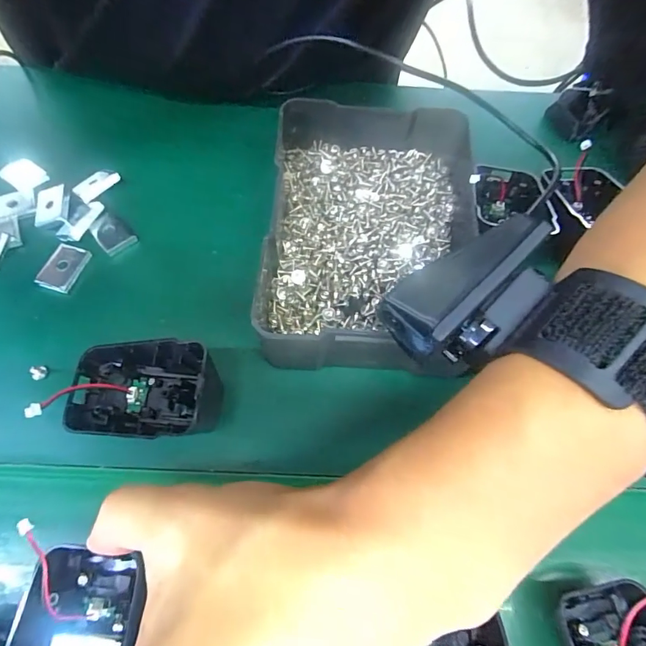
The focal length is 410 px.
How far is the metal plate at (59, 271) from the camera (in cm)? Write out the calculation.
Endpoints: (75, 246), (48, 289)
Physical size ≈ 3.0 cm
Size in pixels = sqrt((75 - 48)^2 + (289 - 246)^2) = 51 px
Distance = focal length * physical size / size in pixels = 410 * 3.0 / 51 = 24.1 cm
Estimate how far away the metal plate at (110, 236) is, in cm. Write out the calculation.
Endpoints: (98, 217), (128, 248)
Physical size ≈ 2.7 cm
Size in pixels = sqrt((128 - 98)^2 + (248 - 217)^2) = 43 px
Distance = focal length * physical size / size in pixels = 410 * 2.7 / 43 = 25.7 cm
